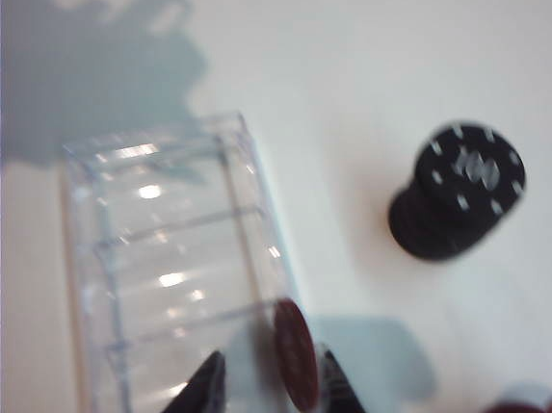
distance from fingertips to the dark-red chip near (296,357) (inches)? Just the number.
2.6
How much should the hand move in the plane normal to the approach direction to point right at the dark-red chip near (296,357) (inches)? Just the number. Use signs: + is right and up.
(0.1, -2.1)
